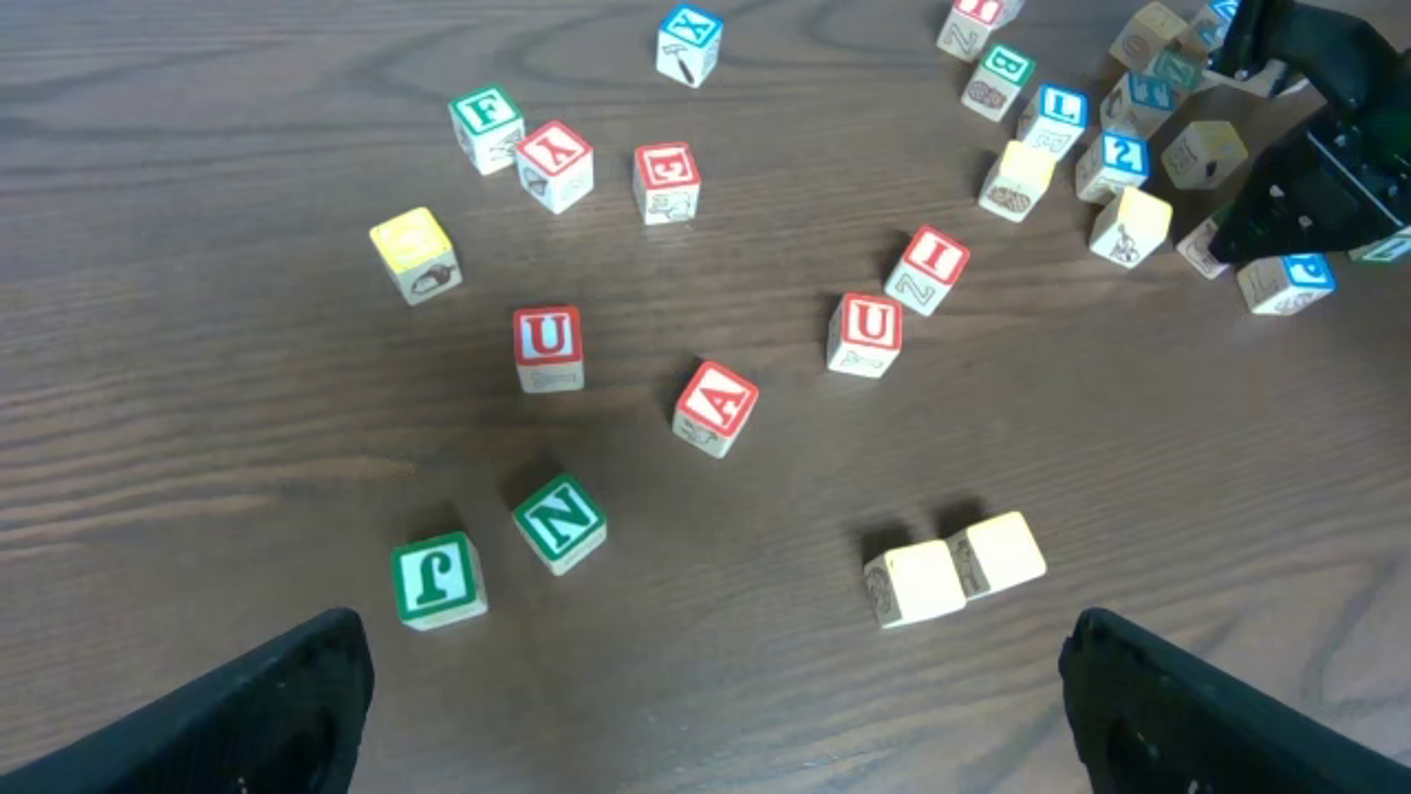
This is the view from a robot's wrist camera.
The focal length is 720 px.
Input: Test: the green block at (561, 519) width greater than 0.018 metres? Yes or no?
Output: yes
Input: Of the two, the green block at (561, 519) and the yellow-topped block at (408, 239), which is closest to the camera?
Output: green block
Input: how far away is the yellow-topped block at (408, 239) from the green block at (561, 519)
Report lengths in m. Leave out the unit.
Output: 0.159
